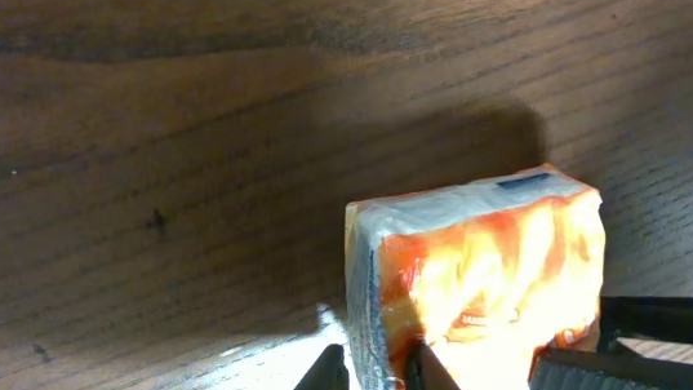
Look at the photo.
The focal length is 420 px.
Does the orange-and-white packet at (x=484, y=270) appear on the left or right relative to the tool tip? It's right for the orange-and-white packet at (x=484, y=270).
